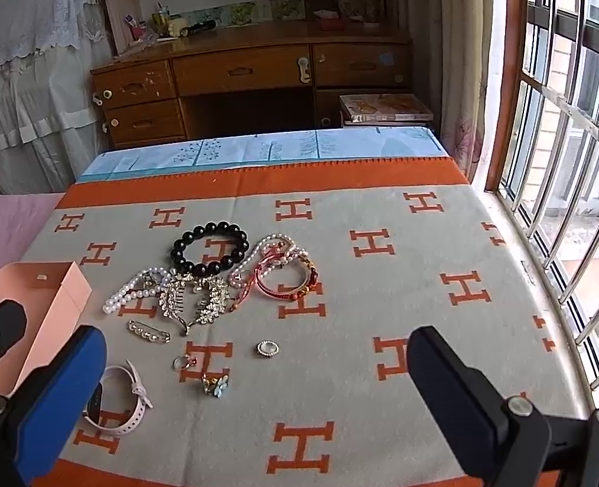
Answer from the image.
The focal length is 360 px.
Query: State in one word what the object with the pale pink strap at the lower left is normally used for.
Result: Timekeeping
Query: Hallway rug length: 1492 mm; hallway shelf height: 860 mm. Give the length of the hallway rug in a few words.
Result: 1492 mm
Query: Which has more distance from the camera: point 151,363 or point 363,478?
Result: point 151,363
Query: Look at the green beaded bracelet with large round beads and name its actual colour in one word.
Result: Black
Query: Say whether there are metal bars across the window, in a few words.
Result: Yes, there are.
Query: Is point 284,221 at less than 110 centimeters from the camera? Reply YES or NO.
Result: YES.
